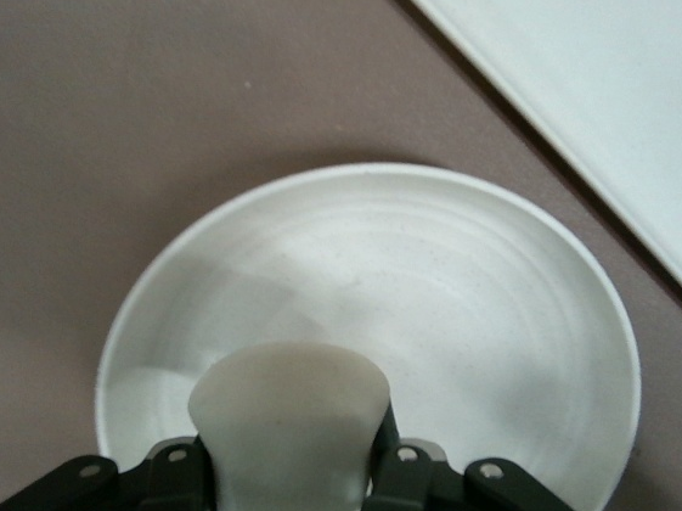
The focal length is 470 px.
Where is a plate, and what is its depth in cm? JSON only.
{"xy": [429, 270], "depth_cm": 17.5}
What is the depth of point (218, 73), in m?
0.158
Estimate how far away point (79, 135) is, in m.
0.162
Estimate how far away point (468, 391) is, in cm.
18.7
